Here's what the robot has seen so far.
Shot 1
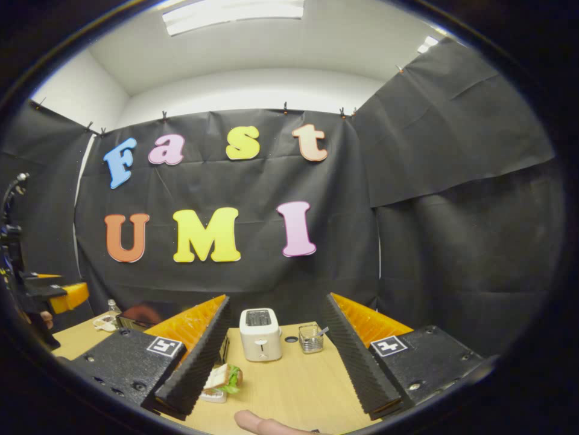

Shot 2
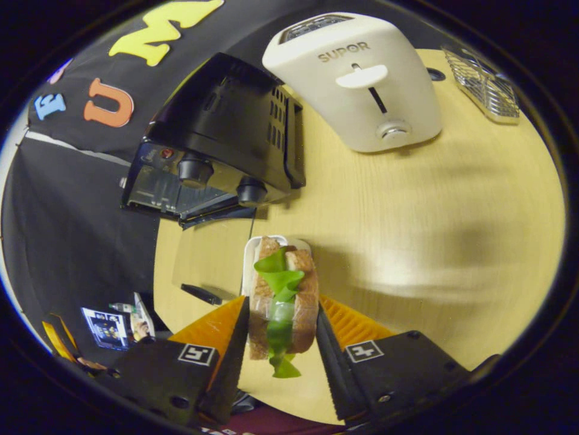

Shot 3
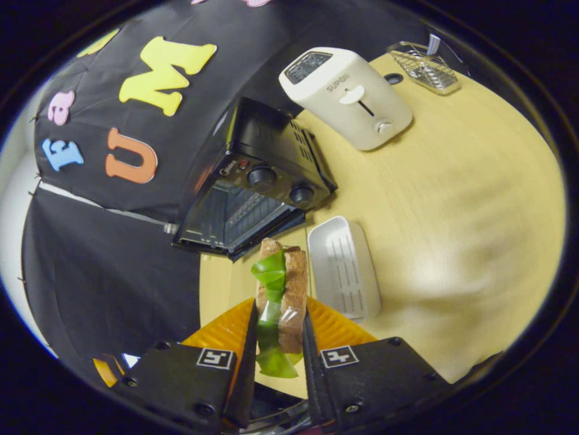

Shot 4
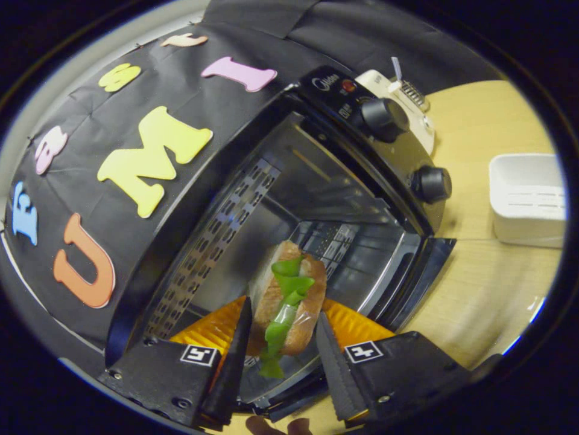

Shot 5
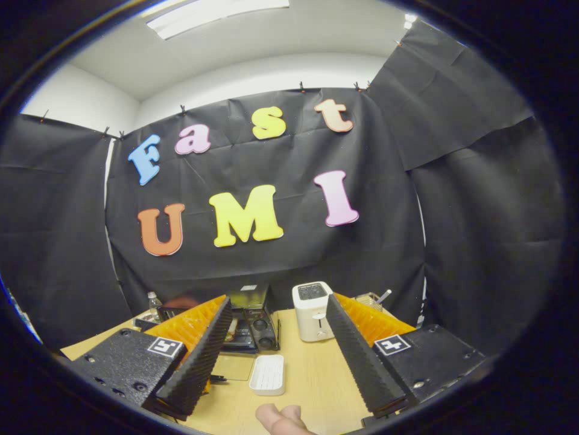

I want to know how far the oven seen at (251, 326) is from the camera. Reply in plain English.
The distance from the camera to the oven seen at (251, 326) is 44.4 centimetres.
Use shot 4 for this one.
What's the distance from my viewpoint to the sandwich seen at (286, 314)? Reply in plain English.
The estimated depth of the sandwich seen at (286, 314) from the camera is 9.8 centimetres.
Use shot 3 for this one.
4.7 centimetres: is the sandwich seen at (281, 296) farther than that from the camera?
Yes
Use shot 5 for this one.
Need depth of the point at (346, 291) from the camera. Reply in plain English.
The camera is separated from the point at (346, 291) by 89.3 centimetres.
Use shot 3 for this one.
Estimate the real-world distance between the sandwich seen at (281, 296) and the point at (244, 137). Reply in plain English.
From the sandwich seen at (281, 296) to the point at (244, 137) it is 21.7 centimetres.
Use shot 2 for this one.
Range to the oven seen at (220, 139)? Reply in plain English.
The estimated depth of the oven seen at (220, 139) from the camera is 14.9 centimetres.
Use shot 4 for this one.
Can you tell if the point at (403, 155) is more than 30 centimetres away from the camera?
No
